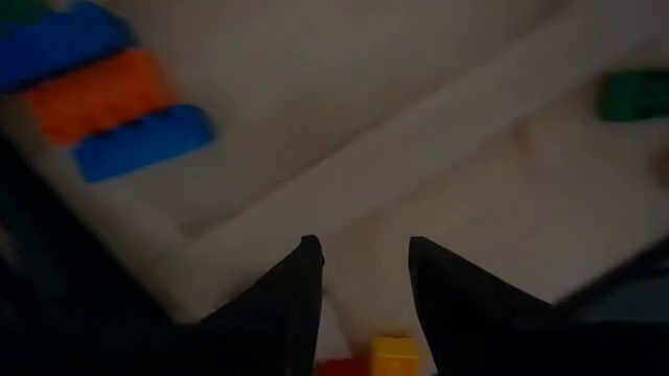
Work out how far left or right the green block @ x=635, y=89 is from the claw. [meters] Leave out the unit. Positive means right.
0.176

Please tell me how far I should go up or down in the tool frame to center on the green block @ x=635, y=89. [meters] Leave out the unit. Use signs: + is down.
-0.044

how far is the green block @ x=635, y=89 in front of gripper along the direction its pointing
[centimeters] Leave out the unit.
12.3

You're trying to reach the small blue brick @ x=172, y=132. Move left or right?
left

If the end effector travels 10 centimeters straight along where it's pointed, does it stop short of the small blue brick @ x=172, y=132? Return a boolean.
False

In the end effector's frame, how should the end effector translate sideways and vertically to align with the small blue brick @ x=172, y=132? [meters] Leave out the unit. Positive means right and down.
(-0.095, -0.025)

